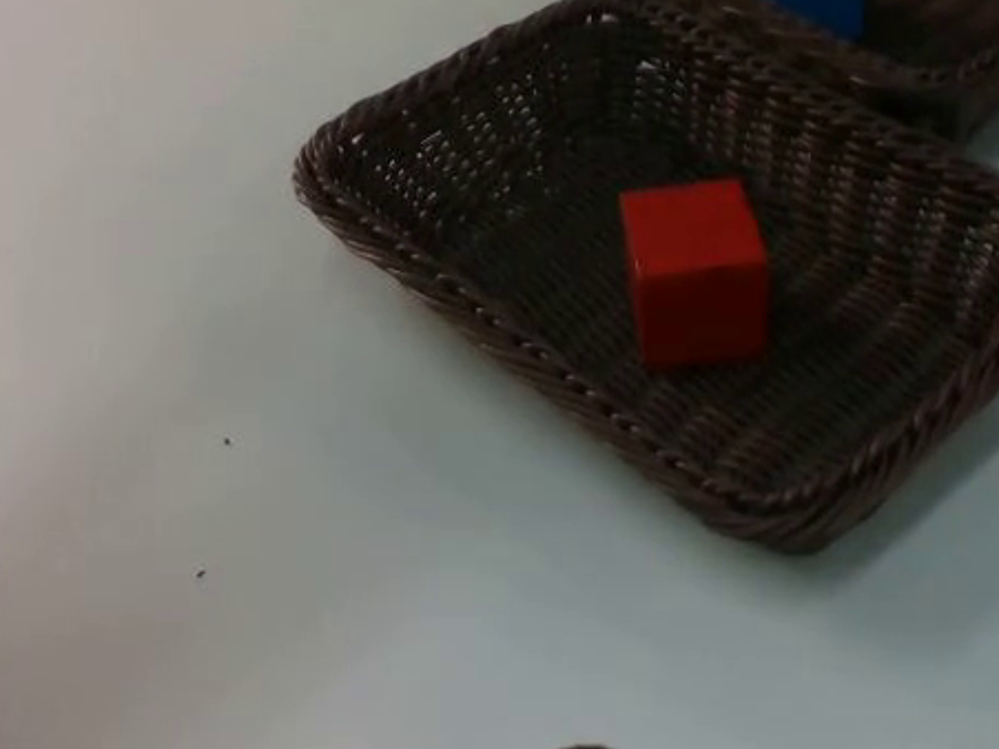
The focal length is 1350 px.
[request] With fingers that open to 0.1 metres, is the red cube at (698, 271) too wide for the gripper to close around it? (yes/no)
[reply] no
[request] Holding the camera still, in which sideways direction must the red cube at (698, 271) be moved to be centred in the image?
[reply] left
